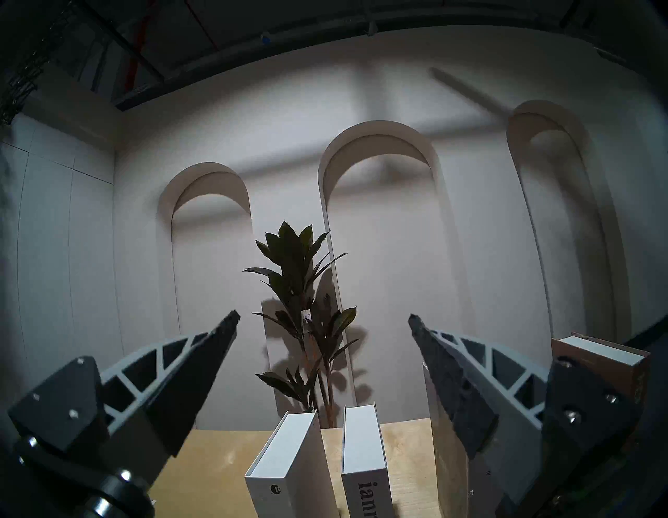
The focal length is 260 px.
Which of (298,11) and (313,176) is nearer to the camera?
(313,176)

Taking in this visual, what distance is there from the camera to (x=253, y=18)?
2.845 metres

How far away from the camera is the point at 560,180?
5.240ft

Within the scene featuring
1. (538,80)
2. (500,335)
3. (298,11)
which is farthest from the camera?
(298,11)

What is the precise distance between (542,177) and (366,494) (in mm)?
2244

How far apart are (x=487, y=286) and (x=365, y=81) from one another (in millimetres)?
1601

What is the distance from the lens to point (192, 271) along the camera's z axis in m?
1.931

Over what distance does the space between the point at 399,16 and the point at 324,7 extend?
76.73 inches

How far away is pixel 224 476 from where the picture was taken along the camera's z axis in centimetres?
49.4

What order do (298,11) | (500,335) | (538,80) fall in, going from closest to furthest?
(500,335), (538,80), (298,11)

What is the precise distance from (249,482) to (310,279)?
48.40 inches

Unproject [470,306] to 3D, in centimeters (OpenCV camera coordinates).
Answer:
(87.0, 29.7, 147.0)

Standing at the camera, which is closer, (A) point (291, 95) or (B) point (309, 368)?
(B) point (309, 368)

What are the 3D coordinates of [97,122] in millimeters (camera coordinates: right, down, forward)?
(-1882, -1101, 1665)

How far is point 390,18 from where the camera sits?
1.662 m

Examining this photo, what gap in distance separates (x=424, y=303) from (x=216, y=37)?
430.0 centimetres

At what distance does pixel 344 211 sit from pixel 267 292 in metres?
0.782

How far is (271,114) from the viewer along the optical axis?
1764 mm

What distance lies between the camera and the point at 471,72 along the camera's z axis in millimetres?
1581

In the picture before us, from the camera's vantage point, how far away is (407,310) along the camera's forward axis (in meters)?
1.687

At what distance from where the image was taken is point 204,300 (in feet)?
6.196

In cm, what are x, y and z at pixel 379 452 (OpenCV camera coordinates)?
(5.7, 21.1, 24.9)

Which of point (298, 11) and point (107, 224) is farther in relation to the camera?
point (298, 11)
